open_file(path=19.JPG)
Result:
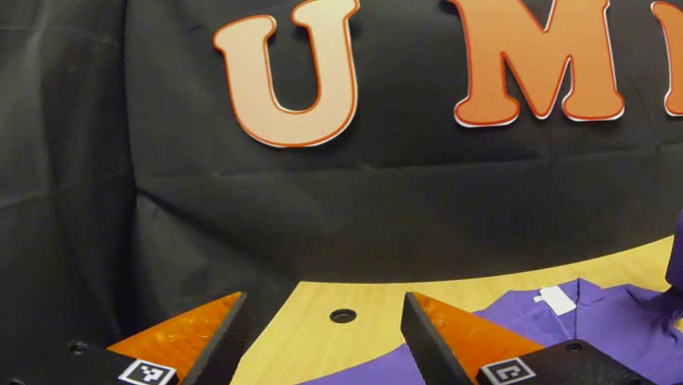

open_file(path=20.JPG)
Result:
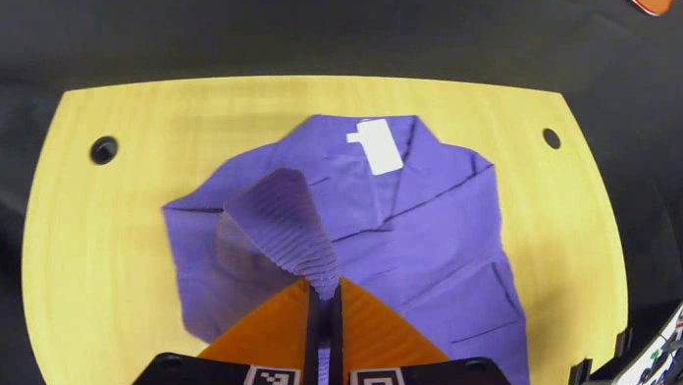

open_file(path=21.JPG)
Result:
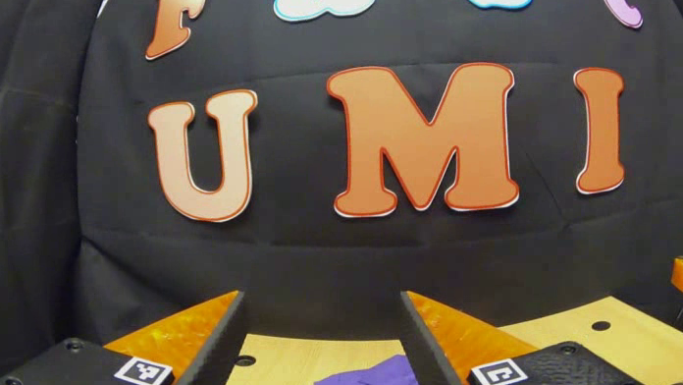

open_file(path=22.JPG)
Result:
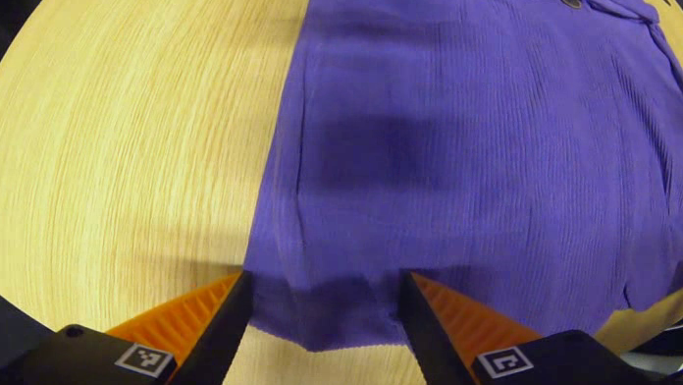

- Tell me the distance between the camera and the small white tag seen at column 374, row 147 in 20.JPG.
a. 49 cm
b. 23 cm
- a. 49 cm
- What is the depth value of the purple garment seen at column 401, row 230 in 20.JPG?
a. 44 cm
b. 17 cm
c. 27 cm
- a. 44 cm
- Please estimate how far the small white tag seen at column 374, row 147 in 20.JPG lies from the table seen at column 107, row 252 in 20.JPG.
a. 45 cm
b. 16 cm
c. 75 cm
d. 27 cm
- a. 45 cm
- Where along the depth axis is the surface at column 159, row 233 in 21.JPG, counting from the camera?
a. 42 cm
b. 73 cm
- b. 73 cm
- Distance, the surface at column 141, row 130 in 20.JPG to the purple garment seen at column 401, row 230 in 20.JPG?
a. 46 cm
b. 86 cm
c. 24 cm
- a. 46 cm
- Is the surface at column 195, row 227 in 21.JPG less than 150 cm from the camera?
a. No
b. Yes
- b. Yes
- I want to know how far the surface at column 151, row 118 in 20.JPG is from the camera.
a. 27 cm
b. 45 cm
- b. 45 cm
